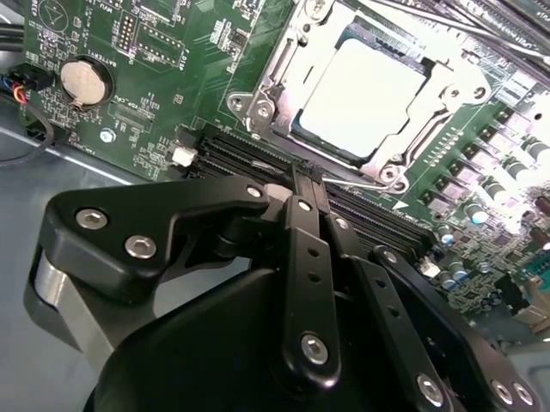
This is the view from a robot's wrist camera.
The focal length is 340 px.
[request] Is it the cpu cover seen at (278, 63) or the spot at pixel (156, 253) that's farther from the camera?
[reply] cpu cover seen at (278, 63)
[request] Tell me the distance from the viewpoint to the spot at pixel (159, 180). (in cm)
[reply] 19.1
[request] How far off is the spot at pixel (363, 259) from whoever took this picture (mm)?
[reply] 110
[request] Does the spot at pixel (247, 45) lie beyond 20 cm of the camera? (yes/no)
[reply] No.
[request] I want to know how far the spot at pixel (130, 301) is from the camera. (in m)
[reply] 0.069
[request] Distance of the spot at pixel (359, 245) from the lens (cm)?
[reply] 11.7
